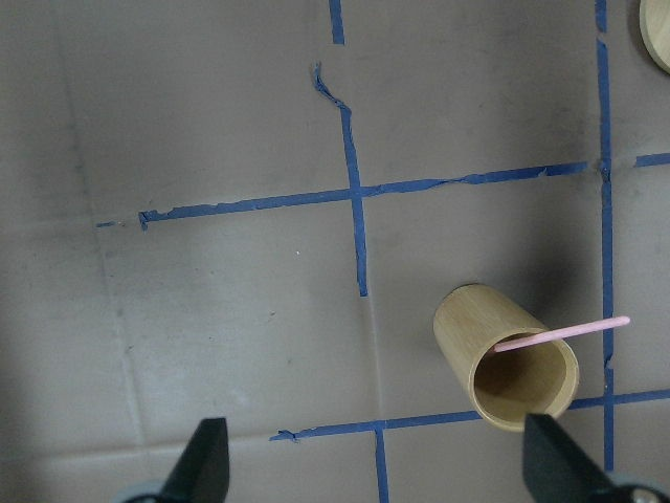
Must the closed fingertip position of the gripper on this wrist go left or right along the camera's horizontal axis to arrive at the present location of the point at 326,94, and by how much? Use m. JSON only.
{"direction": "left", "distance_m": 0.025}

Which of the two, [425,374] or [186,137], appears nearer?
[186,137]

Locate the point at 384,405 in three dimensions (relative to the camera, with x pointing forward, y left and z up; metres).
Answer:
(0.496, -0.045, -0.161)

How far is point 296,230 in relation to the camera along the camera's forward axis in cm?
46.5

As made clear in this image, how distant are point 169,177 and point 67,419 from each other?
10.85 inches

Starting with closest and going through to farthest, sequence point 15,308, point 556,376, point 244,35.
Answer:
point 556,376 → point 244,35 → point 15,308

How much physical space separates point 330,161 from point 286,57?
101 mm

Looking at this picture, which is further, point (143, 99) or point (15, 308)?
point (15, 308)

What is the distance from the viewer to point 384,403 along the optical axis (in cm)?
49.6

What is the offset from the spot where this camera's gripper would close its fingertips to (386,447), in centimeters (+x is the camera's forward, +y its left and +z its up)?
(34.5, -3.7, -14.8)

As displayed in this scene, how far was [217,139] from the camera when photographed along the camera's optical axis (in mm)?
451

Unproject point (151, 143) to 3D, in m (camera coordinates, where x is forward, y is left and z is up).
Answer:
(0.451, 0.177, 0.098)

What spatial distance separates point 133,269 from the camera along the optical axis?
0.471 m

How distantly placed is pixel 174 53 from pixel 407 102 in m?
0.217

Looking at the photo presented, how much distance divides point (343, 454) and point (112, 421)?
24.2 cm

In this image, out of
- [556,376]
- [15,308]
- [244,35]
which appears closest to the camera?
[556,376]

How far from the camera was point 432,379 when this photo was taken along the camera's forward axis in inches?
19.37

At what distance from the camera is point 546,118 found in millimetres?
449

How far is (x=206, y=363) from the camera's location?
48.8 centimetres

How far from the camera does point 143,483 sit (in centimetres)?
51.2

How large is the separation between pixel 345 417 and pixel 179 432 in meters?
0.173

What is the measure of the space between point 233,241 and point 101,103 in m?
0.175

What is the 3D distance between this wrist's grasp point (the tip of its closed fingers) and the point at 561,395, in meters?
0.264

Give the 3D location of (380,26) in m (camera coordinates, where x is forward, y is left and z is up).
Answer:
(0.434, -0.035, 0.199)

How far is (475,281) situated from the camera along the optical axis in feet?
1.558

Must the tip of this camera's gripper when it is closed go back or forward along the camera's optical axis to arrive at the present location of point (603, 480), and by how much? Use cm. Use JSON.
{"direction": "back", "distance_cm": 4.8}

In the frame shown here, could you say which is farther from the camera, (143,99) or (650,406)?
(650,406)
